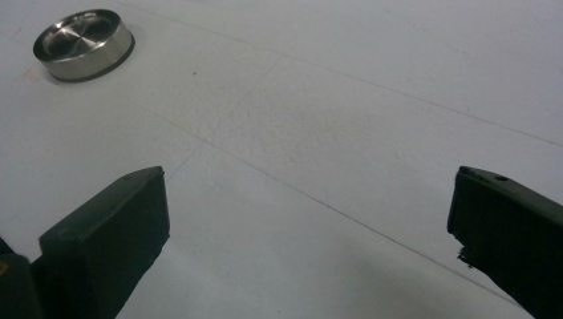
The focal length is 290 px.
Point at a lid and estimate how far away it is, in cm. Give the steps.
Location: (82, 44)
Edge pixels: (44, 65), (125, 25)
Size in pixels = sqrt((125 - 44)^2 + (65 - 25)^2) = 90 px
Physical size: about 6.8 cm
Depth = focal length * physical size / size in pixels = 290 * 6.8 / 90 = 21.9 cm
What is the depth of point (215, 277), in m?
0.137
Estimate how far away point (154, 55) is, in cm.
23.9
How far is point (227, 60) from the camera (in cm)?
22.3
